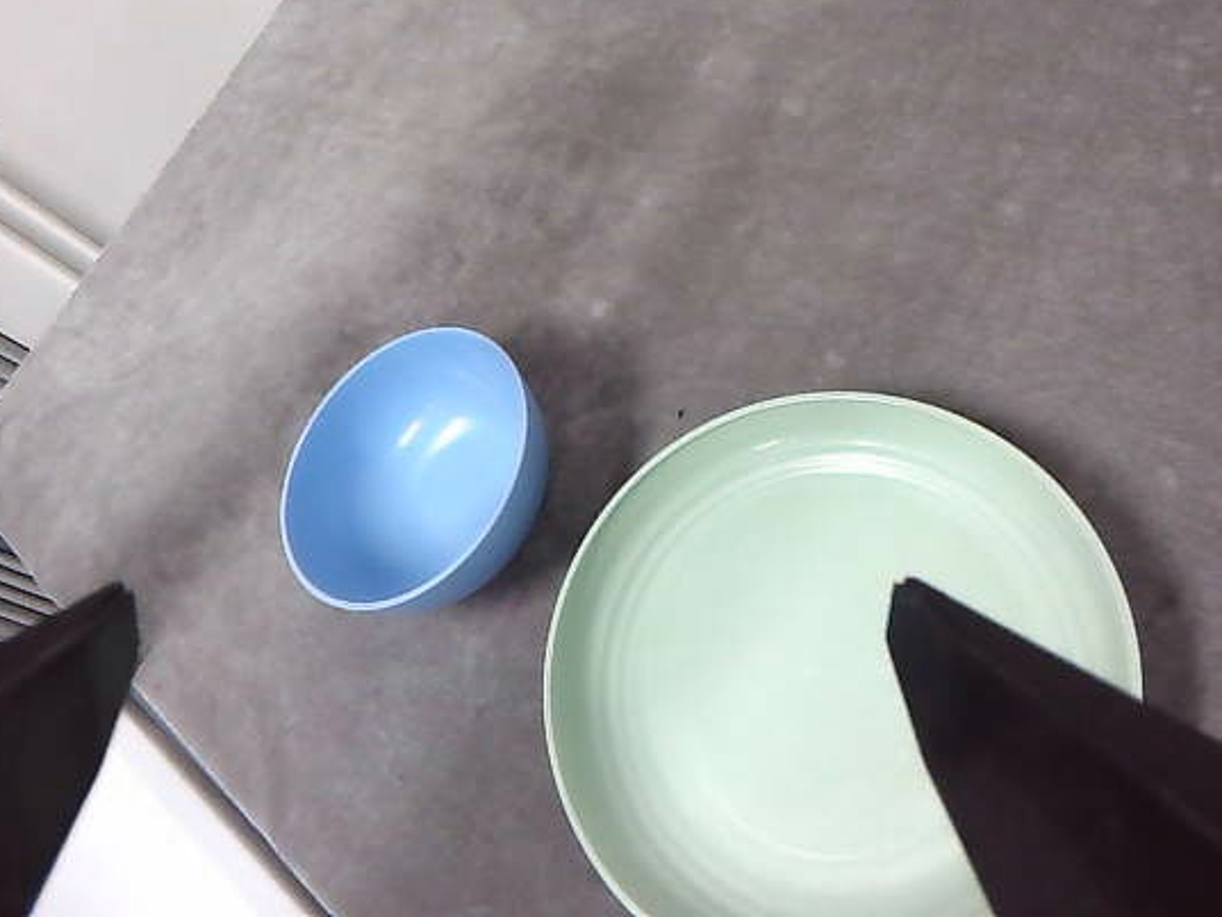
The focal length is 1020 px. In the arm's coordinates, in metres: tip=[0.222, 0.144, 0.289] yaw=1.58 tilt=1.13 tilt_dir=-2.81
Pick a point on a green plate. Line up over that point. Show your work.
Green plate: pixel (733, 752)
Going straight down, the gripper lands: below the image
Error right in the image ≈ -0.076 m
Error up in the image ≈ 0.066 m
Image right, in the arm's axes = (cos(yaw), sin(yaw)) = (cos(1.58), sin(1.58)) = (-0.009, 1.000)
Image up, in the arm's axes = (-sin(yaw), cos(yaw)) = (-1.000, -0.009)
Move = error right × image right + error up × image up = -0.076 × (-0.009, 1.000) + 0.066 × (-1.000, -0.009) = (-0.065, -0.077) m
New position = tip + move = (0.222, 0.144) + (-0.065, -0.077) = (0.157, 0.067) m
Distance to move = √((-0.065)² + (-0.077)²) = 0.101 m
Lined up to begin with (within 0.02 m)? 0.101 ≥ 0.02, so no
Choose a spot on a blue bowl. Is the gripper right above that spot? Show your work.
Blue bowl: pixel (419, 463)
Going straight down, the gripper lands: below the image
Error right in the image ≈ -0.214 m
Error up in the image ≈ 0.225 m
Image right, in the arm's axes = (cos(yaw), sin(yaw)) = (cos(1.58), sin(1.58)) = (-0.009, 1.000)
Image up, in the arm's axes = (-sin(yaw), cos(yaw)) = (-1.000, -0.009)
Move = error right × image right + error up × image up = -0.214 × (-0.009, 1.000) + 0.225 × (-1.000, -0.009) = (-0.223, -0.216) m
New position = tip + move = (0.222, 0.144) + (-0.223, -0.216) = (-0.001, -0.072) m
Distance to move = √((-0.223)² + (-0.216)²) = 0.310 m
Lined up (within 0.02 m)? 0.310 ≥ 0.02, so no
